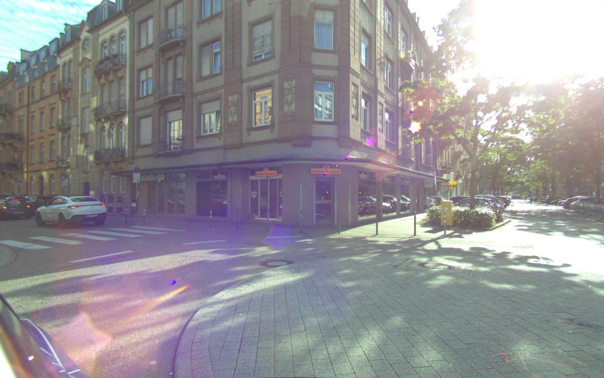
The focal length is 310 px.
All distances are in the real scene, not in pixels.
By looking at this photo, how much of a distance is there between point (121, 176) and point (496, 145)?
37460mm

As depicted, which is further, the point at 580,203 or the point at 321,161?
the point at 580,203

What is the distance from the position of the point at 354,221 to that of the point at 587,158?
110 feet

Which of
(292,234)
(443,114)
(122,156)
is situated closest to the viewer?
(292,234)

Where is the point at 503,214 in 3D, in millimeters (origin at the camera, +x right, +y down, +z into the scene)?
(12829, 1611, 19500)

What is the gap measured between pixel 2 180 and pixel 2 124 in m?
7.41

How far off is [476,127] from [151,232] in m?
19.2

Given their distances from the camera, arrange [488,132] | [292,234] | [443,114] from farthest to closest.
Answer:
[488,132]
[443,114]
[292,234]

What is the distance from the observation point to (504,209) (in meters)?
21.0

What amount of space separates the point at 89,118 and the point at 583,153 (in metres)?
47.8

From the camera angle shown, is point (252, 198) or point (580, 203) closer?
point (252, 198)

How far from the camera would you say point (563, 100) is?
1356 centimetres

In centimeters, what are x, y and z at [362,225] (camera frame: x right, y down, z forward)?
(321, 180, 1550)

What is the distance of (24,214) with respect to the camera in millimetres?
21303

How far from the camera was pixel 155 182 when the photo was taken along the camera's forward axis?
22081 millimetres

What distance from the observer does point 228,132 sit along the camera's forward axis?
17.9 meters

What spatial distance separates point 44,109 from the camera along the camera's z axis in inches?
1328

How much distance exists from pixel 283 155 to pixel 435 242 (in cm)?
823

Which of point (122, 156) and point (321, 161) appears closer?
point (321, 161)

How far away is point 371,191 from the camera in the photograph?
19.0 meters

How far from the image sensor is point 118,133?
995 inches

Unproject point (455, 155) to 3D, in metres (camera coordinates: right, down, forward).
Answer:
(23.32, -4.59, 46.31)

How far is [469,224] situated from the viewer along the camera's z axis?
52.2 feet
